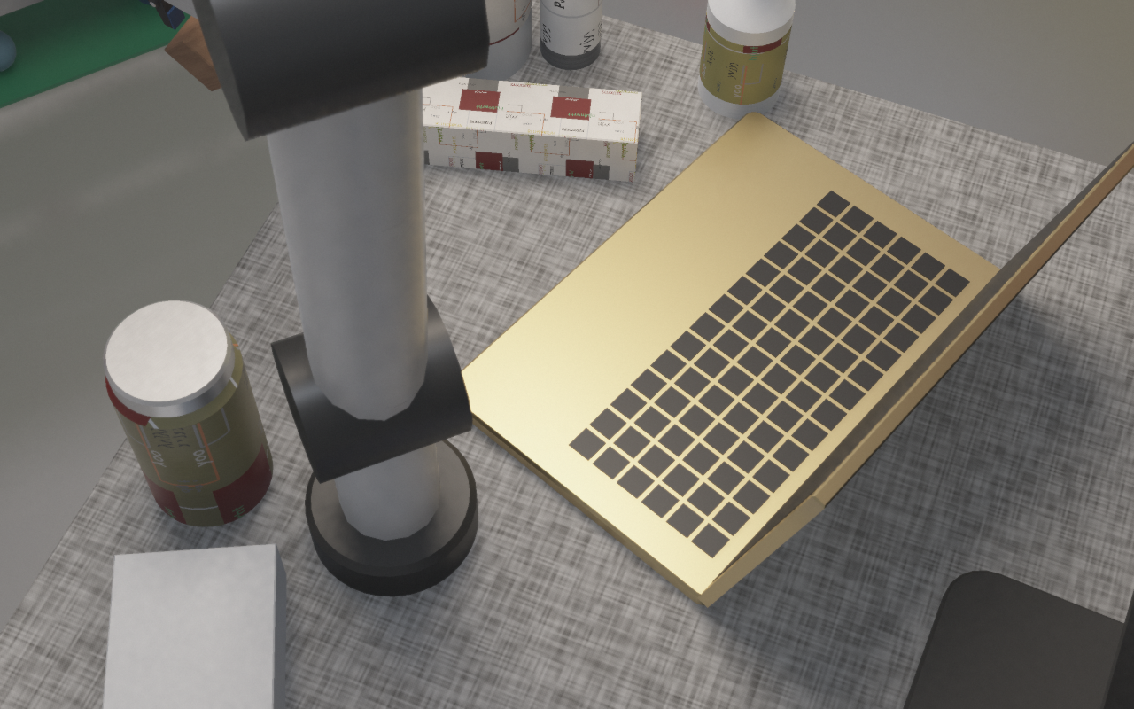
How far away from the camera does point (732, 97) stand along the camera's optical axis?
3.544 feet

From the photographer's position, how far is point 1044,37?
87.06 inches

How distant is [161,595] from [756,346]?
0.387m

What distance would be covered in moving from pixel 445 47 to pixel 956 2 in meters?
1.896

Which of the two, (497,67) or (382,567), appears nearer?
(382,567)

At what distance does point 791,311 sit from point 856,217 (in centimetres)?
9.0

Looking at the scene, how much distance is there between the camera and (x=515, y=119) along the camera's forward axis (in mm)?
1039

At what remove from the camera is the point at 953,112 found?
213.3cm

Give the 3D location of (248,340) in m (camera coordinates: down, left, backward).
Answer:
(-0.009, 0.201, -0.991)

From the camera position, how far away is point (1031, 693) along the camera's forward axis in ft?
2.825

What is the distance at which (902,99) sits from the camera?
214.5 cm

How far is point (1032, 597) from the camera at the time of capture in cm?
89.2

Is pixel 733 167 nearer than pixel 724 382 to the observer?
No

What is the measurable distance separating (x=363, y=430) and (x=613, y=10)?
5.144 ft

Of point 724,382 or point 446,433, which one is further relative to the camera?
point 724,382

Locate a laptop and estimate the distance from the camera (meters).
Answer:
(742, 351), 0.978 meters

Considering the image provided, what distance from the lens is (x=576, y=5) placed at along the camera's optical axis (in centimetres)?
106.7

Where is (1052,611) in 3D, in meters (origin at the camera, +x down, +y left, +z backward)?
(0.146, -0.274, -0.888)
